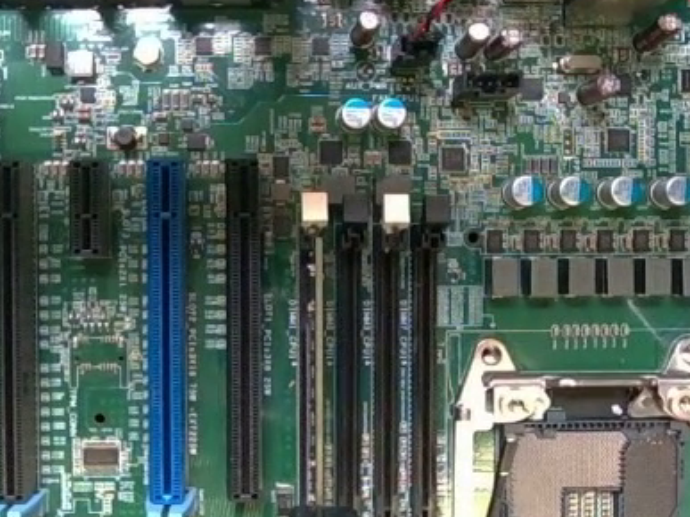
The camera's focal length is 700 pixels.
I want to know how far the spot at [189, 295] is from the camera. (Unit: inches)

7

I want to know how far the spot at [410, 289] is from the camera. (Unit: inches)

8

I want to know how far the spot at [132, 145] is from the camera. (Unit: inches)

7

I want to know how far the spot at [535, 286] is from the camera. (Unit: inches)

8

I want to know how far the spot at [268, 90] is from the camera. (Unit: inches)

8

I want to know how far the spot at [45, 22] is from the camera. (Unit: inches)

7

